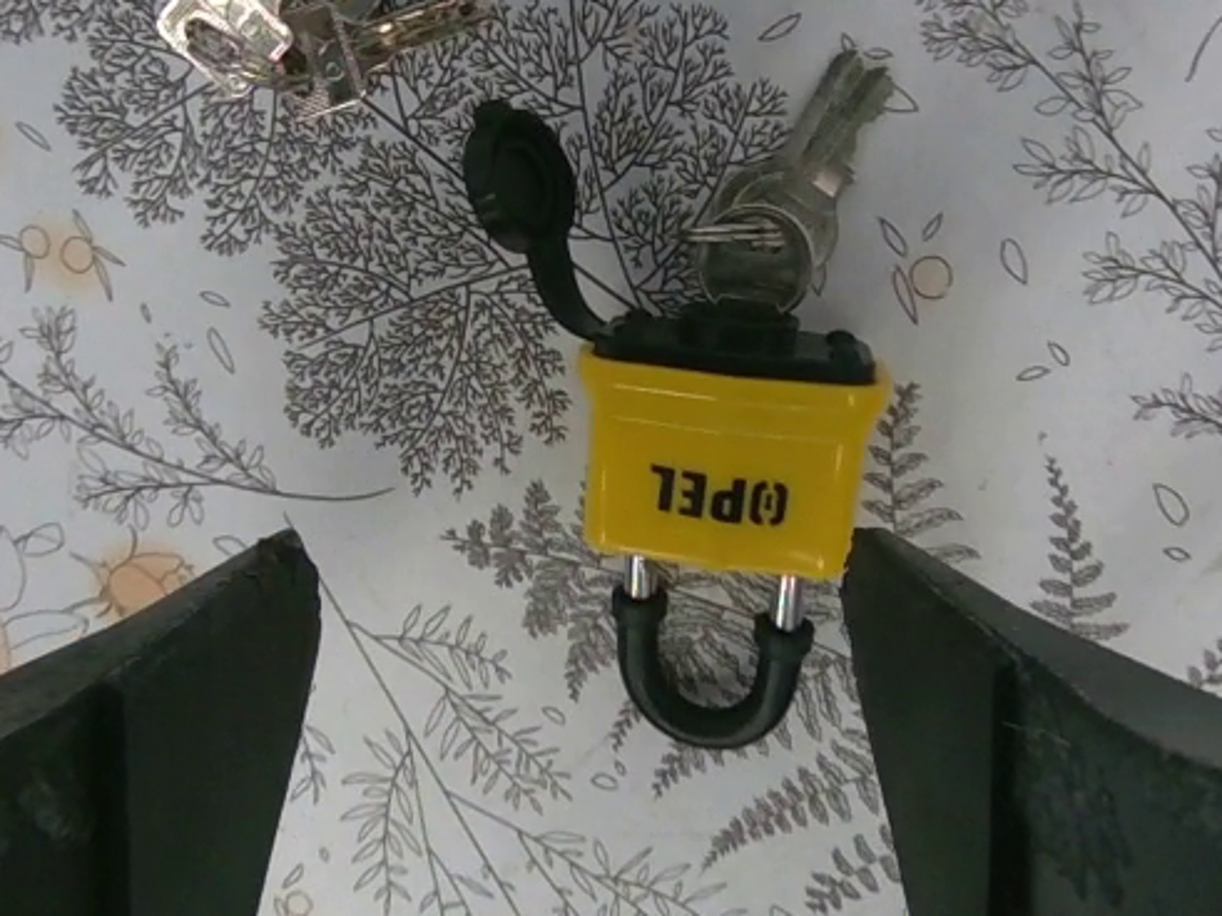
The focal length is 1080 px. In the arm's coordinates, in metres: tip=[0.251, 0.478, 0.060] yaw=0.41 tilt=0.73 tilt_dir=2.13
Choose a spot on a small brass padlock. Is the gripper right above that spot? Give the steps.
Small brass padlock: pixel (740, 399)
Spot straight below the gripper: (603, 509)
Offset right in the picture: about 0.022 m
Offset up in the picture: about 0.019 m
Picture right, in the arm's axes = (cos(yaw), sin(yaw)) = (cos(0.41), sin(0.41)) = (0.917, 0.399)
Picture up, in the arm's axes = (-sin(yaw), cos(yaw)) = (-0.399, 0.917)
Move = offset right * picture right + offset up * picture up = 0.022 * (0.917, 0.399) + 0.019 * (-0.399, 0.917) = (0.013, 0.026) m
Goal = tip + move = (0.251, 0.478) + (0.013, 0.026) = (0.264, 0.504) m
Length of the move = sqrt(0.013^2 + 0.026^2) = 0.029 m
Lined up (within 0.02 m)? 0.029 >= 0.02, so no
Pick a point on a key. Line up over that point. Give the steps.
Key: pixel (762, 237)
Spot straight below the gripper: (603, 509)
Offset right in the picture: about 0.025 m
Offset up in the picture: about 0.043 m
Picture right, in the arm's axes = (cos(yaw), sin(yaw)) = (cos(0.41), sin(0.41)) = (0.917, 0.399)
Picture up, in the arm's axes = (-sin(yaw), cos(yaw)) = (-0.399, 0.917)
Move = offset right * picture right + offset up * picture up = 0.025 * (0.917, 0.399) + 0.043 * (-0.399, 0.917) = (0.006, 0.049) m
Goal = tip + move = (0.251, 0.478) + (0.006, 0.049) = (0.257, 0.527) m
Length of the move = sqrt(0.006^2 + 0.049^2) = 0.049 m
Lined up before the move (within 0.02 m)? 0.049 >= 0.02, so no
